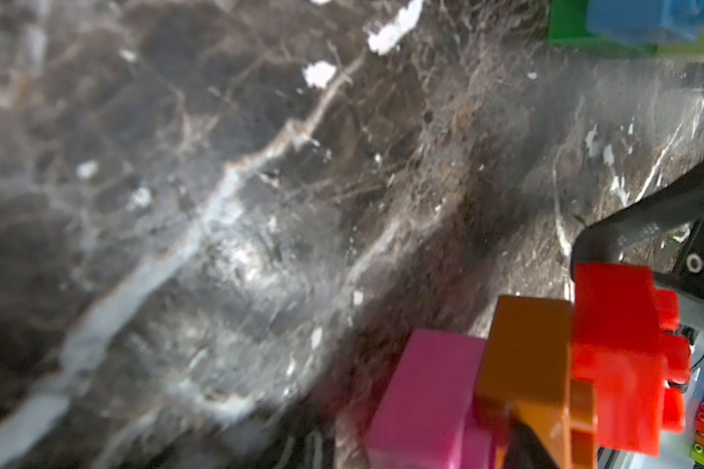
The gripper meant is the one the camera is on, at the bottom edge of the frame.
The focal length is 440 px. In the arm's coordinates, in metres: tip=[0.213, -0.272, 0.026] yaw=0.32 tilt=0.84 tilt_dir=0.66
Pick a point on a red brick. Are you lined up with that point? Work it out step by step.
Red brick: at (615, 357)
Spot straight below the gripper: (411, 442)
Offset right in the picture ≈ 0.034 m
Offset up in the picture ≈ 0.017 m
Picture right, in the arm's axes = (cos(yaw), sin(yaw)) = (cos(0.32), sin(0.32)) = (0.949, 0.315)
Picture up, in the arm's axes = (-sin(yaw), cos(yaw)) = (-0.315, 0.949)
Move = offset right · picture right + offset up · picture up = 0.034 · (0.949, 0.315) + 0.017 · (-0.315, 0.949) = (0.027, 0.027) m
Goal = tip + move = (0.213, -0.272) + (0.027, 0.027) = (0.240, -0.245) m
Distance to move = √(0.027² + 0.027²) = 0.038 m
Lined up (within 0.02 m)? 0.038 ≥ 0.02, so no
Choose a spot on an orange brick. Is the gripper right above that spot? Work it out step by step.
Orange brick: at (530, 352)
Spot straight below the gripper: (411, 442)
Offset right in the picture ≈ 0.023 m
Offset up in the picture ≈ 0.016 m
Picture right, in the arm's axes = (cos(yaw), sin(yaw)) = (cos(0.32), sin(0.32)) = (0.949, 0.315)
Picture up, in the arm's axes = (-sin(yaw), cos(yaw)) = (-0.315, 0.949)
Move = offset right · picture right + offset up · picture up = 0.023 · (0.949, 0.315) + 0.016 · (-0.315, 0.949) = (0.017, 0.022) m
Goal = tip + move = (0.213, -0.272) + (0.017, 0.022) = (0.230, -0.250) m
Distance to move = √(0.017² + 0.022²) = 0.028 m
Lined up (within 0.02 m)? 0.028 ≥ 0.02, so no
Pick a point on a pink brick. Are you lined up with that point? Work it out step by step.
Pink brick: at (428, 426)
Spot straight below the gripper: (411, 442)
Offset right in the picture ≈ 0.001 m
Offset up in the picture ≈ 0.006 m
Picture right, in the arm's axes = (cos(yaw), sin(yaw)) = (cos(0.32), sin(0.32)) = (0.949, 0.315)
Picture up, in the arm's axes = (-sin(yaw), cos(yaw)) = (-0.315, 0.949)
Move = offset right · picture right + offset up · picture up = 0.001 · (0.949, 0.315) + 0.006 · (-0.315, 0.949) = (-0.001, 0.006) m
Goal = tip + move = (0.213, -0.272) + (-0.001, 0.006) = (0.212, -0.266) m
Distance to move = √((-0.001)² + 0.006²) = 0.006 m
Lined up (within 0.02 m)? 0.006 < 0.02, so yes
